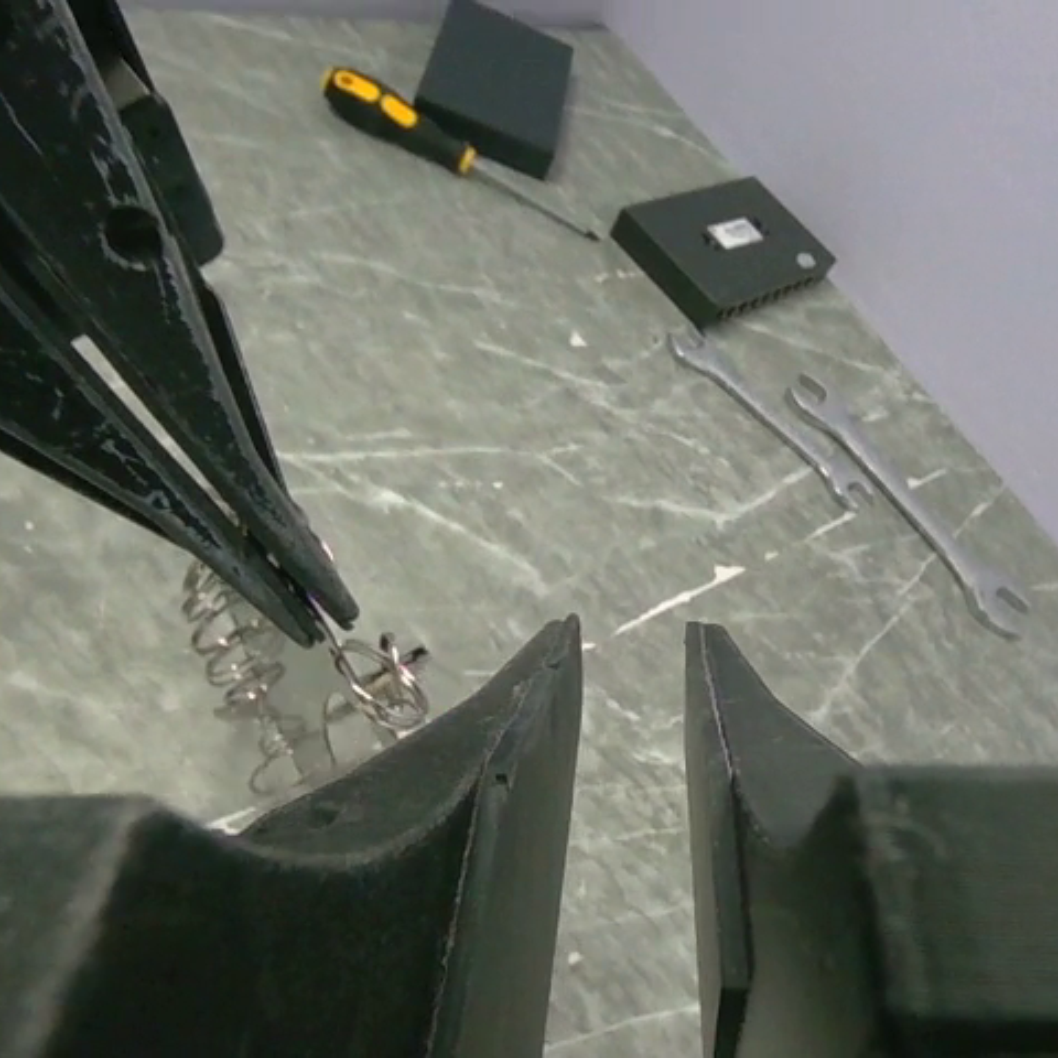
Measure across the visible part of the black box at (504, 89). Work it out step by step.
Actual span ≈ 9.7 cm
Edges: (430, 59), (563, 113)
Apparent span = √((563 − 430)² + (113 − 59)²) = 144 px
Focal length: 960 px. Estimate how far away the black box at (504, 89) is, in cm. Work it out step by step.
Distance from the camera = focal length × actual span ÷ apparent span = 960 × 9.7 ÷ 144 = 64.7 cm
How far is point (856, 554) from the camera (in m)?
0.600
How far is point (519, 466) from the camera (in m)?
0.521
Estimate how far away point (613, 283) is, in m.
0.650
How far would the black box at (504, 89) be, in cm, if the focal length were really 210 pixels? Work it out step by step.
Distance from the camera = focal length × actual span ÷ apparent span = 210 × 9.7 ÷ 144 = 14.1 cm
